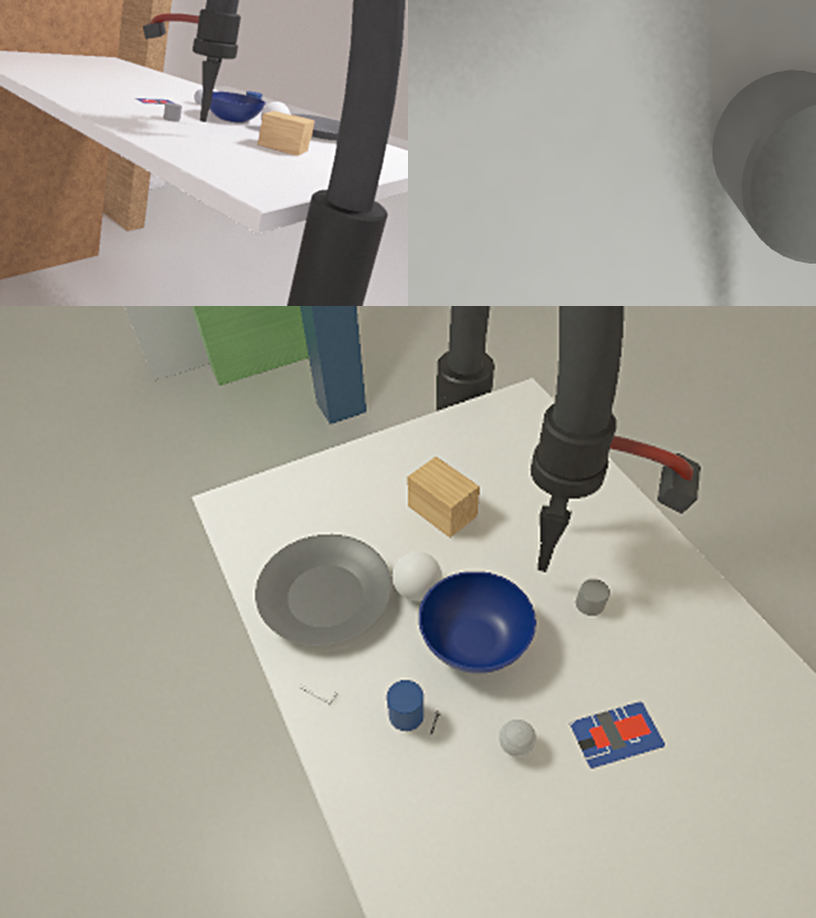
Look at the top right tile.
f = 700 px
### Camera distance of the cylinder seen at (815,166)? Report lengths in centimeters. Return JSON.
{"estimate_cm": 13.2}

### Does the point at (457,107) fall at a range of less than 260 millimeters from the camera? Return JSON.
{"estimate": true}

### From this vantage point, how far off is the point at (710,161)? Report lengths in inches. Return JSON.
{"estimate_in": 6.4}

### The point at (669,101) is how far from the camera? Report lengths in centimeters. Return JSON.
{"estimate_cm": 15.7}

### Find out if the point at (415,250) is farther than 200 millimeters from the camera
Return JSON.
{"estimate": false}

